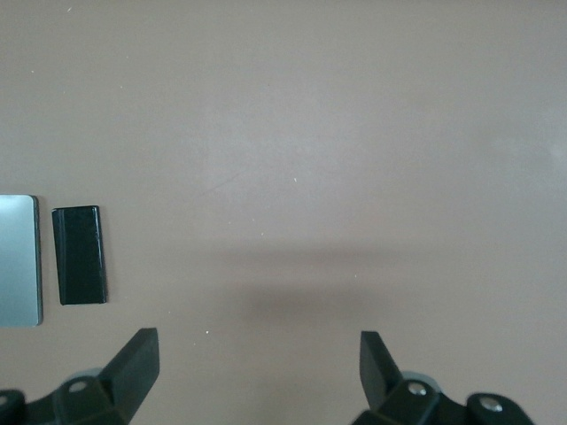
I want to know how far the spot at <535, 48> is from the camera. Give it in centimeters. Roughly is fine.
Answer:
53
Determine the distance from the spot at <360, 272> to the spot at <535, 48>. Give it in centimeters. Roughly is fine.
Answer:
44
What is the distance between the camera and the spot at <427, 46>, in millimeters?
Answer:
526
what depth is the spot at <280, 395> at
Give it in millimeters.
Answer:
562
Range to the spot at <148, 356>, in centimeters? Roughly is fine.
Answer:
14
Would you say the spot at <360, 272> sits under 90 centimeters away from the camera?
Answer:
Yep
